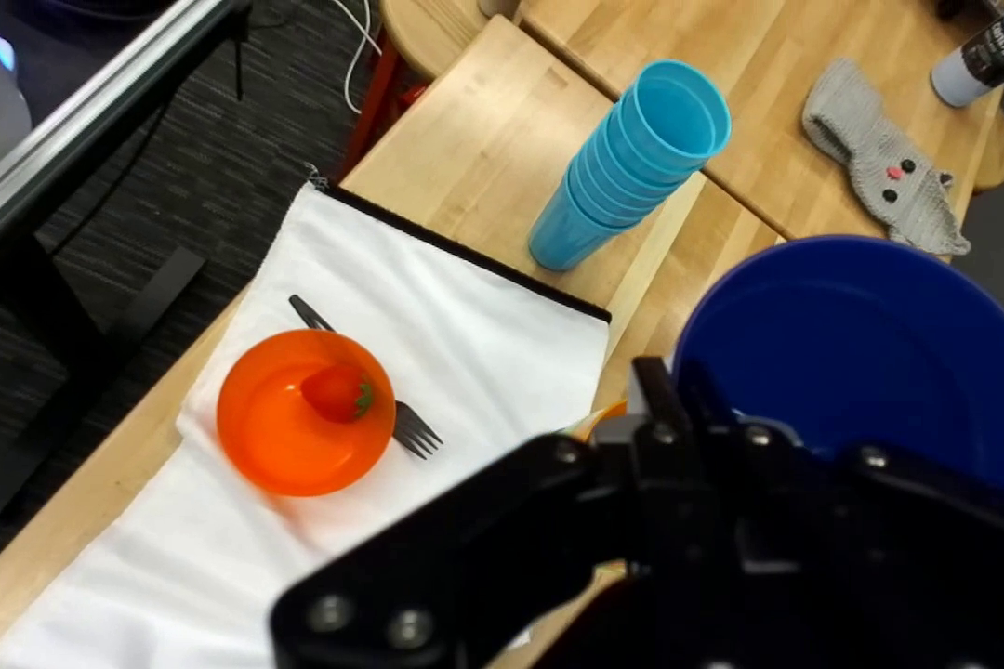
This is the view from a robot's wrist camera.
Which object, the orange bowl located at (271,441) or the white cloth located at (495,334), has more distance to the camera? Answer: the white cloth
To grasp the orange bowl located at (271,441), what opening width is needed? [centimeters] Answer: 11.9 centimeters
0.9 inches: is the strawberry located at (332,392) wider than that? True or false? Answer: true
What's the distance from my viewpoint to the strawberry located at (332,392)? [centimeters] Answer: 49.6 centimeters
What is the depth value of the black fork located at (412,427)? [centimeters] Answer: 54.4 centimeters
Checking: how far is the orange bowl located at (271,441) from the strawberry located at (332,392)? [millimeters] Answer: 57 millimeters
